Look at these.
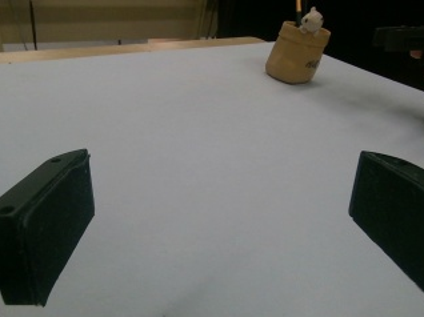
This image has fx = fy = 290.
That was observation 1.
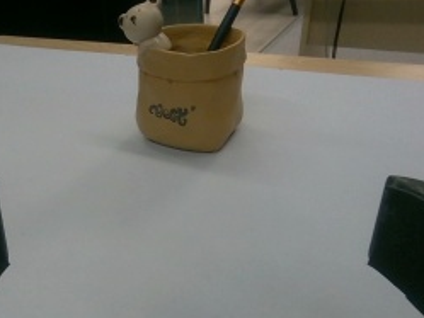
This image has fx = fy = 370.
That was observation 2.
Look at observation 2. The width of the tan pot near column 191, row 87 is 7 cm.
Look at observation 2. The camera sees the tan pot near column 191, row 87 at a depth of 25 cm.
